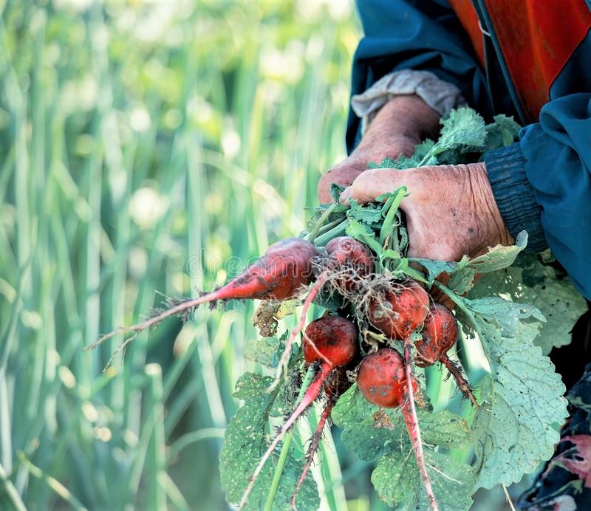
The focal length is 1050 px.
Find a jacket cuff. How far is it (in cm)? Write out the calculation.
Position in the image: (515, 195)
Edges: (498, 149), (536, 251)
Apparent size = √((536 − 498)² + (251 − 149)²) = 109 px
True size ≈ 7.8 cm
Depth = focal length × true size / apparent size = 1050 × 7.8 / 109 = 75.1 cm
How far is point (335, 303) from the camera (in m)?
0.741
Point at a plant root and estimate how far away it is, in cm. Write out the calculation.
Position in the image: (296, 331)
Edges: (270, 391), (323, 273)
Apparent size = √((323 − 270)² + (391 − 273)²) = 129 px
True size ≈ 8.4 cm
Depth = focal length × true size / apparent size = 1050 × 8.4 / 129 = 68.4 cm
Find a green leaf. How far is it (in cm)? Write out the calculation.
Position in the image: (516, 405)
Edges: (511, 483), (518, 322)
Apparent size = √((518 − 511)² + (483 − 322)²) = 161 px
True size ≈ 11.0 cm
Depth = focal length × true size / apparent size = 1050 × 11.0 / 161 = 71.7 cm
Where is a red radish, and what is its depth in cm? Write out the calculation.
Position in the image: (250, 284)
Edges: (86, 348), (316, 253)
Apparent size = √((316 − 86)² + (348 − 253)²) = 249 px
True size ≈ 17.2 cm
Depth = focal length × true size / apparent size = 1050 × 17.2 / 249 = 72.5 cm
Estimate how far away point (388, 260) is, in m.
0.722
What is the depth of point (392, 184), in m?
0.748
